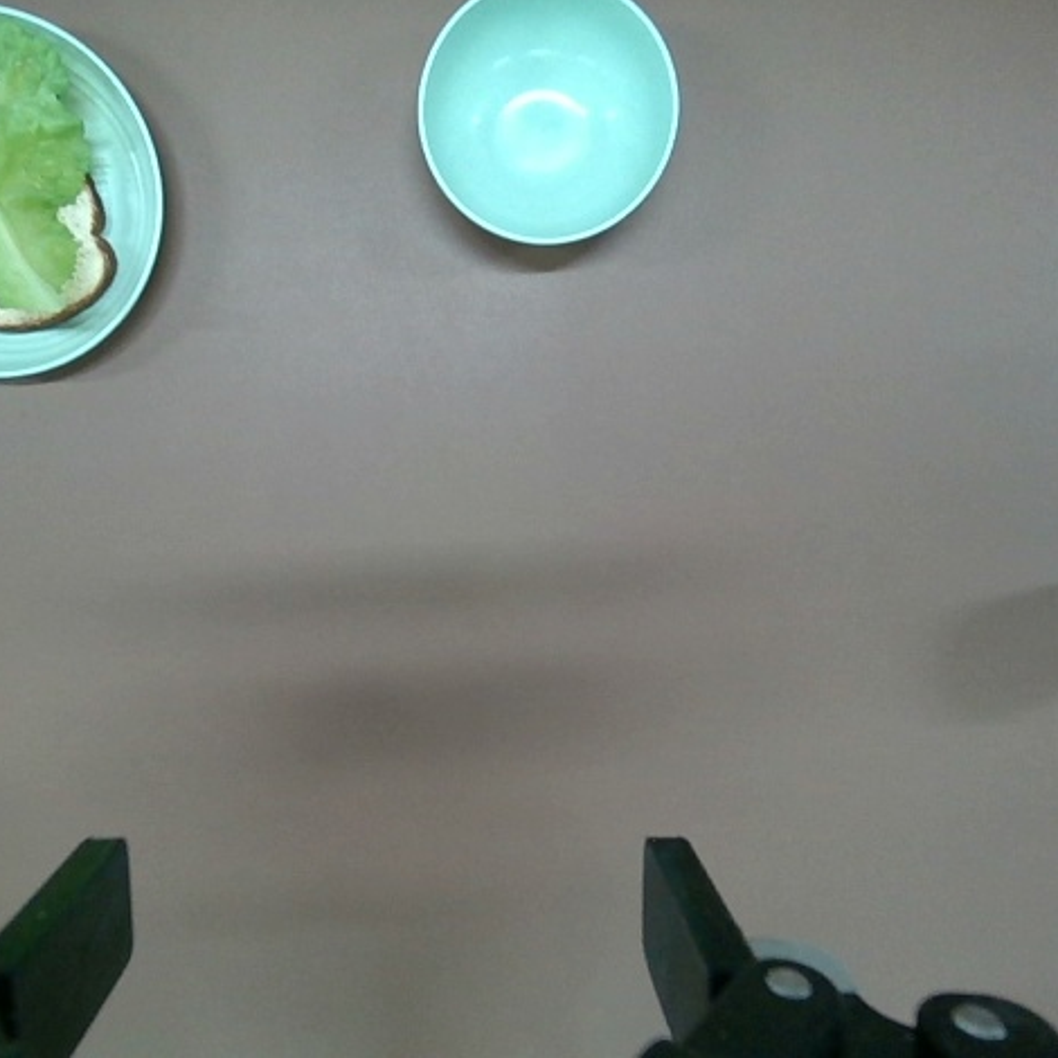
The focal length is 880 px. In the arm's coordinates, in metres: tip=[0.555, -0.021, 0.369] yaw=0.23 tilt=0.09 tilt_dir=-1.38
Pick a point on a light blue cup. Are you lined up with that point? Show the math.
Light blue cup: pixel (550, 102)
Where the gripper would land: (429, 519)
Gap right in the picture ~ 0.073 m
Gap up in the picture ~ 0.238 m
Picture right, in the arm's axes = (cos(yaw), sin(yaw)) = (cos(0.23), sin(0.23)) = (0.974, 0.228)
Picture up, in the arm's axes = (-sin(yaw), cos(yaw)) = (-0.228, 0.974)
Move = gap right * picture right + gap up * picture up = 0.073 * (0.974, 0.228) + 0.238 * (-0.228, 0.974) = (0.017, 0.248) m
Target = tip + move = (0.555, -0.021) + (0.017, 0.248) = (0.572, 0.227) m
Distance to move = sqrt(0.017**2 + 0.248**2) = 0.249 m
Lined up (within 0.02 m)? 0.249 >= 0.02, so no
